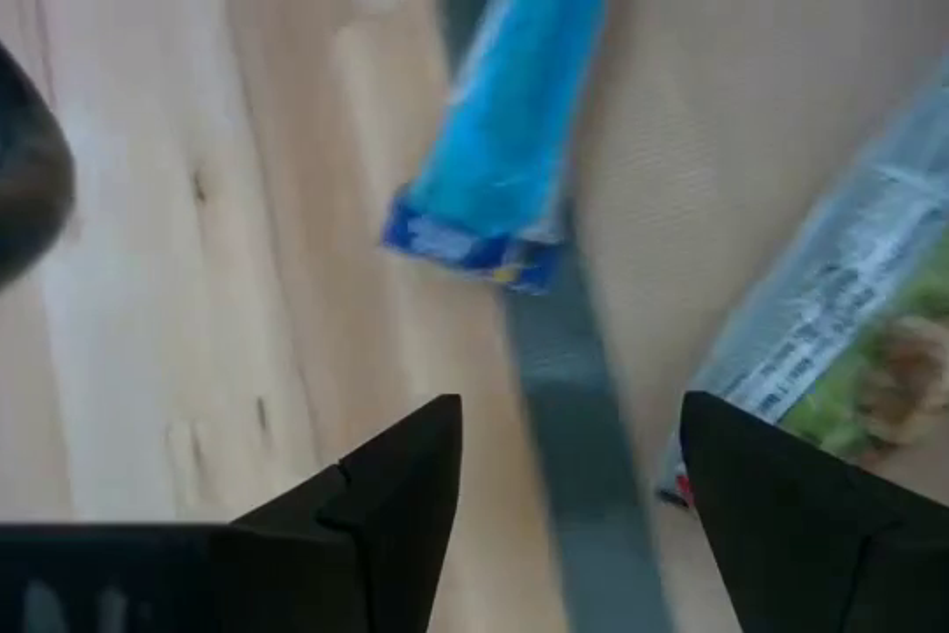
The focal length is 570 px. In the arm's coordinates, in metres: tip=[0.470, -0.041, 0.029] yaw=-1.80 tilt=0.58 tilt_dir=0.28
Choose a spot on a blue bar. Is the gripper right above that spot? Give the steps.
Blue bar: at (494, 132)
Going straight down, the gripper lands at: (606, 418)
Offset right in the image ≈ -0.018 m
Offset up in the image ≈ 0.063 m
Image right, in the arm's axes = (cos(yaw), sin(yaw)) = (cos(-1.80), sin(-1.80)) = (-0.227, -0.974)
Image up, in the arm's axes = (-sin(yaw), cos(yaw)) = (0.974, -0.227)
Move = offset right × image right + offset up × image up = -0.018 × (-0.227, -0.974) + 0.063 × (0.974, -0.227) = (0.065, 0.003) m
New position = tip + move = (0.470, -0.041) + (0.065, 0.003) = (0.535, -0.038) m
Distance to move = √(0.065² + 0.003²) = 0.065 m
Lined up (within 0.02 m)? 0.065 ≥ 0.02, so no
